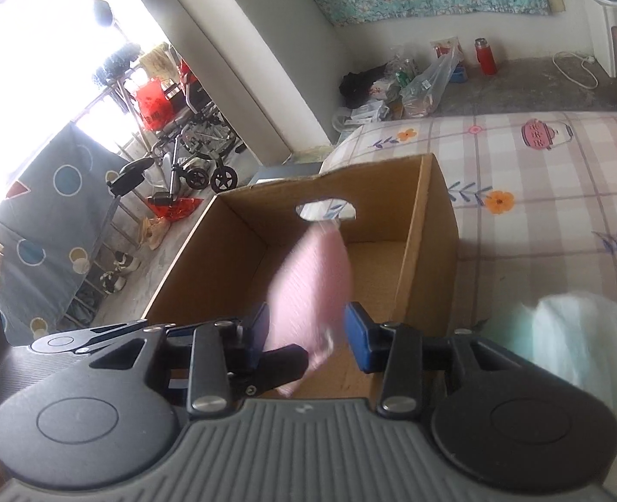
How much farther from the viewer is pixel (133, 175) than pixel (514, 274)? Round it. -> 1.5 m
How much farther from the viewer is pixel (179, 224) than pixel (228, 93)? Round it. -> 0.5 m
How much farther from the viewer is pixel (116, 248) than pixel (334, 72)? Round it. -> 0.5 m
